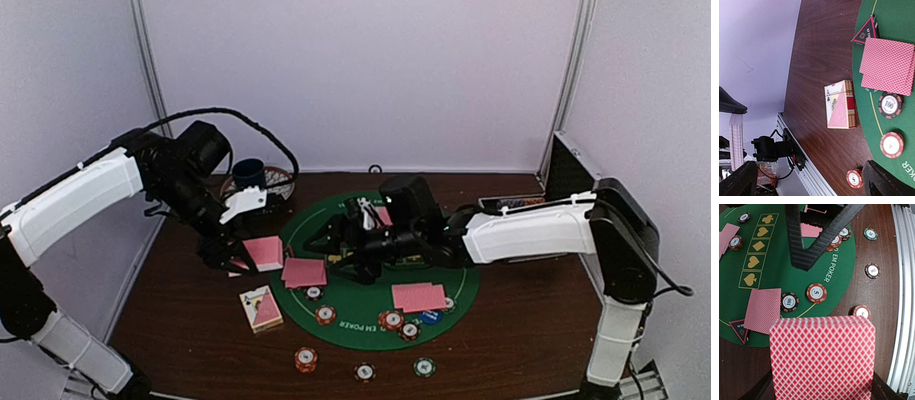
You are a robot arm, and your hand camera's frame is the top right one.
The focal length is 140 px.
depth difference (the desk at (x=814, y=61) farther than the card box at (x=840, y=104)) ... 4.9 inches
the desk at (x=814, y=61) ↔ the card box at (x=840, y=104) distance ... 7.0 inches
point-to-point distance the point at (x=809, y=59)–the point at (x=737, y=33) ... 12.7 inches
depth reading for the point at (x=737, y=33) ... 17.4 inches
which farther the point at (x=866, y=93) vs the point at (x=806, y=37) ... The point at (x=806, y=37)
the point at (x=898, y=43) or the point at (x=809, y=59) in front ... The point at (x=898, y=43)
distance from the point at (x=799, y=86) to the point at (x=898, y=43) ... 13.8 inches
true distance the point at (x=806, y=37) to the point at (x=866, y=93) ... 11.9 inches
